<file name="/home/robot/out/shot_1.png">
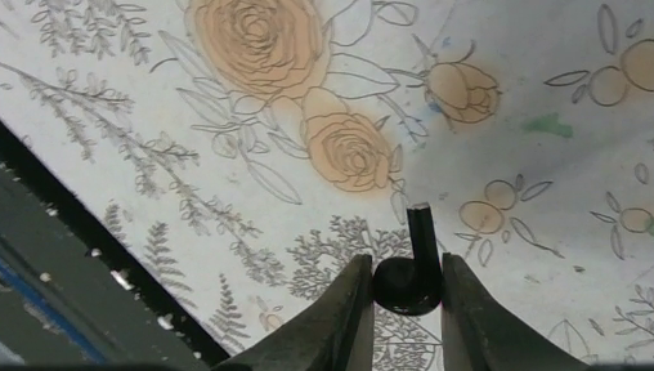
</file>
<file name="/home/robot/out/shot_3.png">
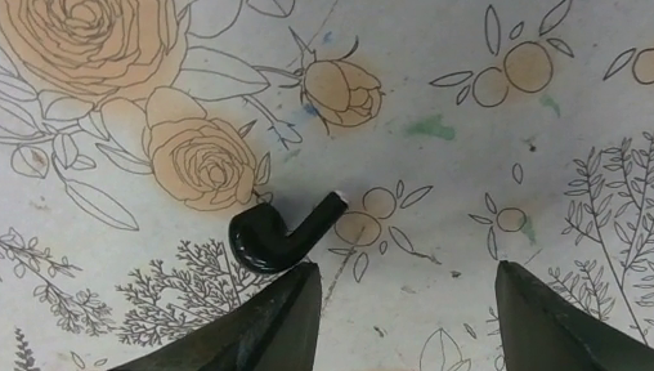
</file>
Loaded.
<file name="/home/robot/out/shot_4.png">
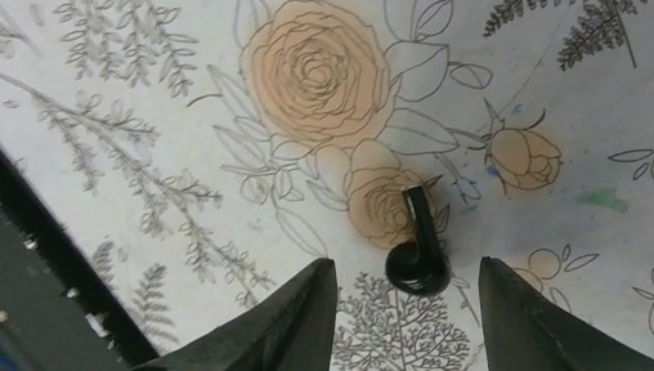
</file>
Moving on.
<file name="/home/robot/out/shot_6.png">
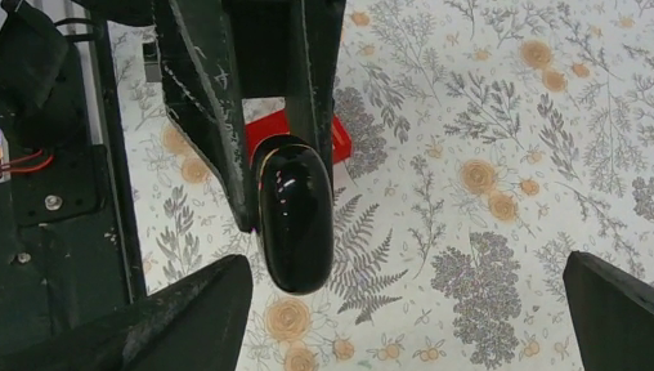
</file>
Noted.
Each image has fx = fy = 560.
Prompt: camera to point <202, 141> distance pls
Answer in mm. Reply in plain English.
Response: From the lens, point <202, 141> is about 233 millimeters away.

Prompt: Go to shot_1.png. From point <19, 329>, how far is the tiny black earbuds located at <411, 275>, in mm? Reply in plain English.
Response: Between point <19, 329> and the tiny black earbuds located at <411, 275>, the distance is 240 millimeters.

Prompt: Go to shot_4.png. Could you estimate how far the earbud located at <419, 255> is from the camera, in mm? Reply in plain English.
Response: The estimated depth of the earbud located at <419, 255> from the camera is 153 millimeters.

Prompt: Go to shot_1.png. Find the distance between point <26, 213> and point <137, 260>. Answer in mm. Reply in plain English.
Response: The direct distance between point <26, 213> and point <137, 260> works out to 50 millimeters.

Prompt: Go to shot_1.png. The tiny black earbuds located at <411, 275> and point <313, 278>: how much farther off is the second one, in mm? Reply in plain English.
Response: Along the viewing axis, point <313, 278> lies beyond the tiny black earbuds located at <411, 275> by 59 millimeters.

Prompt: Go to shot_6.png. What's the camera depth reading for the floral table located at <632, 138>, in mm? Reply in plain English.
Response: The floral table located at <632, 138> lies at roughly 584 millimeters from the camera.

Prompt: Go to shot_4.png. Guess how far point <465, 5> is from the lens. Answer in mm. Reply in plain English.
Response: Seen from the camera, point <465, 5> lies at a depth of 126 millimeters.

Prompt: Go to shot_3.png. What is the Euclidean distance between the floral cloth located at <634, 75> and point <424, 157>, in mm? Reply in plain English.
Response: distance from the floral cloth located at <634, 75> to point <424, 157> is roughly 54 millimeters

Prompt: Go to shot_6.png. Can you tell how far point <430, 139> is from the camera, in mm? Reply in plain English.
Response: From the lens, point <430, 139> is about 584 millimeters away.

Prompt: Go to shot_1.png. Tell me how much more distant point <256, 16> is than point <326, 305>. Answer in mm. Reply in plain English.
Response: From the camera, point <256, 16> is more distant than point <326, 305> by 46 millimeters.

